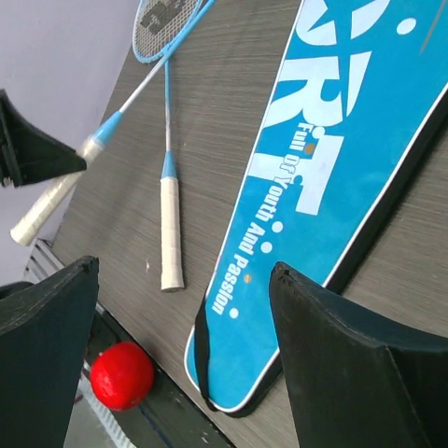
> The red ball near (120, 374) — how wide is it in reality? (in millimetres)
78 mm
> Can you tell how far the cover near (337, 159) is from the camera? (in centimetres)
Around 35.1 cm.
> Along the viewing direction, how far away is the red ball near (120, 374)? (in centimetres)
42.8 cm, roughly.
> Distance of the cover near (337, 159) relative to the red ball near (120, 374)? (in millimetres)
About 336 mm, straight-line.
